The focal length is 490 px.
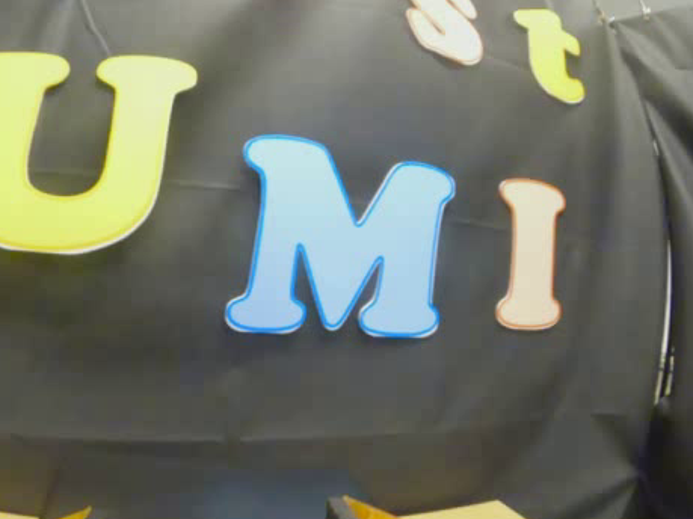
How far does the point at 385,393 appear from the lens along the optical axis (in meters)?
0.741

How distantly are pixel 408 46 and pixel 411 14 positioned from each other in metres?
0.092

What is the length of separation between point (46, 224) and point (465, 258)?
2.121 feet

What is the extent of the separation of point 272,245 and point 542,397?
651mm

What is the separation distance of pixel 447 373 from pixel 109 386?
1.766 feet

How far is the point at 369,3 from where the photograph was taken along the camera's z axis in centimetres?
75.1

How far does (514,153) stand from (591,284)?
35.9 cm

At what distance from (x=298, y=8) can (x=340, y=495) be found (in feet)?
2.588

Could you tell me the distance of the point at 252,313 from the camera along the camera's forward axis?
655mm

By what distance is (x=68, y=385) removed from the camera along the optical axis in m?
0.540

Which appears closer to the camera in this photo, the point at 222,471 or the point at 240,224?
the point at 222,471

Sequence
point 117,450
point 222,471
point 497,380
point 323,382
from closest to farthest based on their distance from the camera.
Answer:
point 222,471 → point 117,450 → point 323,382 → point 497,380

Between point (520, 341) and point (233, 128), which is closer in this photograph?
point (233, 128)

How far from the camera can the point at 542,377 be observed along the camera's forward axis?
0.893 meters

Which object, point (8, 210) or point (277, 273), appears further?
point (277, 273)

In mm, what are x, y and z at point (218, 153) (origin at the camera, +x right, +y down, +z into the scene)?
(-171, -171, 642)

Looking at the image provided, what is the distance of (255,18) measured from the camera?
0.666m

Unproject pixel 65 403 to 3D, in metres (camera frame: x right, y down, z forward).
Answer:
(-0.367, 0.220, 0.537)

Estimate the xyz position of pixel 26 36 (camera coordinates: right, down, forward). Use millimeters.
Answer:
(-426, -390, 519)

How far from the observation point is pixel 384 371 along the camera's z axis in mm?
740

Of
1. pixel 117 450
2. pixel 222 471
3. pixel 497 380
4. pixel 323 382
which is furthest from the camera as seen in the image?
pixel 497 380

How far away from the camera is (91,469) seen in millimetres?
418

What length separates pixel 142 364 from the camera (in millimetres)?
586
